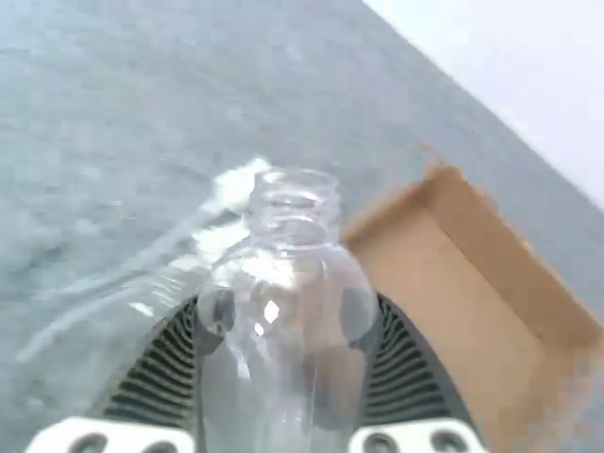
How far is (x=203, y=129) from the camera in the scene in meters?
0.314

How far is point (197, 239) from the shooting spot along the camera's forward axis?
0.273 metres

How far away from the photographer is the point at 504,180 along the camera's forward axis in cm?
44.0

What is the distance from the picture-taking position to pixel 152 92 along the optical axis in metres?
0.314

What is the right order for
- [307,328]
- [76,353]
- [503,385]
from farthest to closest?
[503,385] → [76,353] → [307,328]

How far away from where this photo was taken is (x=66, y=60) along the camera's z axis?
30.8cm

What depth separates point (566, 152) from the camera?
0.448 m

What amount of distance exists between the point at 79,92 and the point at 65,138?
40 mm

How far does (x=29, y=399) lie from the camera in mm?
214

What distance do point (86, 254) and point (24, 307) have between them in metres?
0.041

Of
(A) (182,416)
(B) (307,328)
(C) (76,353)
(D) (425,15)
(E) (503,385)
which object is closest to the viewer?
(A) (182,416)

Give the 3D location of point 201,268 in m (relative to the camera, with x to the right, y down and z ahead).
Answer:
(-0.068, 0.026, 0.266)

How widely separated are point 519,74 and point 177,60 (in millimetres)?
328

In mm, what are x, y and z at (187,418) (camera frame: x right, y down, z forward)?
(-24, 37, 82)

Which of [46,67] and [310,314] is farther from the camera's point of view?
[46,67]

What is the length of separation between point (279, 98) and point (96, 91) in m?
0.142

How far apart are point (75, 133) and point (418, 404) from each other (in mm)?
281

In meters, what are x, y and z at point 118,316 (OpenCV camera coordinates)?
(-0.108, 0.050, 0.241)

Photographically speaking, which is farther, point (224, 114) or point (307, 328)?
point (224, 114)

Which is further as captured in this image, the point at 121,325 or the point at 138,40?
the point at 138,40

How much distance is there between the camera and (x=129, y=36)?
1.104 ft

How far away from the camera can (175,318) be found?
0.109 meters

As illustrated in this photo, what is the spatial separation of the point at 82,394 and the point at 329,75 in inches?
13.19
